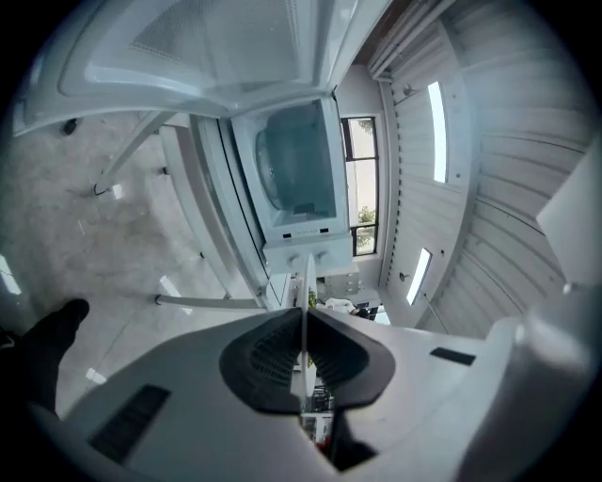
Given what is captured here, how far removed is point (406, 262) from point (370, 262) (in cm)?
102.5

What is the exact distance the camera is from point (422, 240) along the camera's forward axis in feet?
6.84

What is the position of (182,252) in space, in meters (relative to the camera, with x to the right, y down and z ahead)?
(-0.808, 0.092, 0.802)

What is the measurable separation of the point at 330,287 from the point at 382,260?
5.230 feet

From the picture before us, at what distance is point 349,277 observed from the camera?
10.678 ft

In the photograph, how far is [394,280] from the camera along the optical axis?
10.644ft

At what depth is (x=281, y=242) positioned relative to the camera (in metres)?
0.37

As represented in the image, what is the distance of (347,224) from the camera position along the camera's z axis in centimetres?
33.5

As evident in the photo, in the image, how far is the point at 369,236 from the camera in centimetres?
348.8

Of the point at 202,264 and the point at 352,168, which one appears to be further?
the point at 352,168

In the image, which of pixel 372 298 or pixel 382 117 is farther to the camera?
pixel 372 298

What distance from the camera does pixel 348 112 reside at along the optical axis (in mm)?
2161

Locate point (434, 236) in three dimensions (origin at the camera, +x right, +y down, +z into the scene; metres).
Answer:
(2.099, -0.040, 1.778)

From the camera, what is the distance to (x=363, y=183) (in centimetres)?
292.7

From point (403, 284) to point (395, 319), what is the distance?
39.07 inches

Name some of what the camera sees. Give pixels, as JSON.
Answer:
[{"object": "plate", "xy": [305, 301]}]

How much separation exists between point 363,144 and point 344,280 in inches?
122.18

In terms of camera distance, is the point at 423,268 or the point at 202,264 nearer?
the point at 202,264
